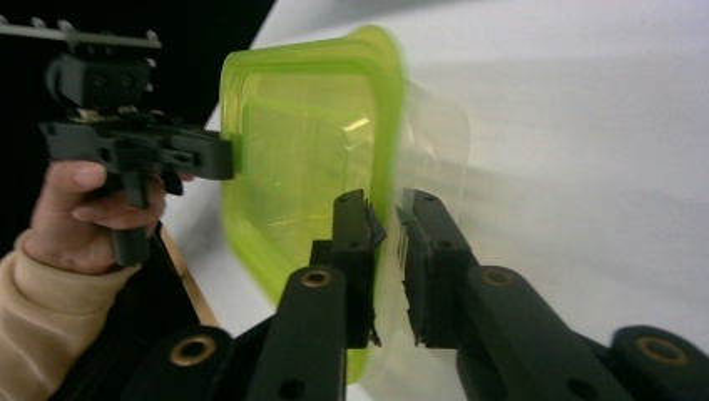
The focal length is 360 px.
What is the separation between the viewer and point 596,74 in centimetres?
13.8

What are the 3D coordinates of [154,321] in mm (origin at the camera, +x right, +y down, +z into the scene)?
(-244, 149, 443)

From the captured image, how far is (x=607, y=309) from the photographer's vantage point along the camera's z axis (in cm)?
10.8

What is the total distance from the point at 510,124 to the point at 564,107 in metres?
0.021

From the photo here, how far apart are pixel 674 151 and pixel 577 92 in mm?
41

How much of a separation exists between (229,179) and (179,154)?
0.113 feet

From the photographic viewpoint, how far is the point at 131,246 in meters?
0.277

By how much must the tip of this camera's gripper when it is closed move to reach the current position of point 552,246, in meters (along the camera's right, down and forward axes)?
(0.060, 0.010, 0.013)

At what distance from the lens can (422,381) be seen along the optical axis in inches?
5.48

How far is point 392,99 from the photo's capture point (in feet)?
0.302

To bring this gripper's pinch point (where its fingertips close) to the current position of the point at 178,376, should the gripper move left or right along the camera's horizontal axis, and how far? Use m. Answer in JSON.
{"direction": "left", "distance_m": 0.033}

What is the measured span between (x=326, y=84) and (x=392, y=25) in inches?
4.37

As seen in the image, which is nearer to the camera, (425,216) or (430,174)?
(425,216)

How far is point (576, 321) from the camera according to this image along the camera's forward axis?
11.2cm

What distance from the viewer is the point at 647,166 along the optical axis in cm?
11.4

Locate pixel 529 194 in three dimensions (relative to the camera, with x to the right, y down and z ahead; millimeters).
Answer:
(67, -2, 138)

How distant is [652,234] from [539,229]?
3.2 centimetres

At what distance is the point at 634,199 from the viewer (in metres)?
0.114

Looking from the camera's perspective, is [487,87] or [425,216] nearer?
[425,216]

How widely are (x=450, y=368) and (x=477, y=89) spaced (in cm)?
12.6

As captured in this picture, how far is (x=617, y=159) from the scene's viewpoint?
121mm

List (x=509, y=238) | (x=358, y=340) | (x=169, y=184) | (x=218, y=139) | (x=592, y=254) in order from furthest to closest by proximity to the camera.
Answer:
(x=169, y=184)
(x=218, y=139)
(x=509, y=238)
(x=592, y=254)
(x=358, y=340)

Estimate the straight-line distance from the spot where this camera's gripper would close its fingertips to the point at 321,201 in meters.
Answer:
0.086

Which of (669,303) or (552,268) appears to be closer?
(669,303)

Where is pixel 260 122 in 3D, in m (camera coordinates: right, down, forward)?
(-0.057, -0.047, 0.221)

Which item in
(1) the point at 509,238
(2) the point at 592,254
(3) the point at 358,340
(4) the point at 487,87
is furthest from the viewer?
(4) the point at 487,87

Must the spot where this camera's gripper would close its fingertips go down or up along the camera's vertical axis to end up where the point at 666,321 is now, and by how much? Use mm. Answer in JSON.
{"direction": "down", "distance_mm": 27}
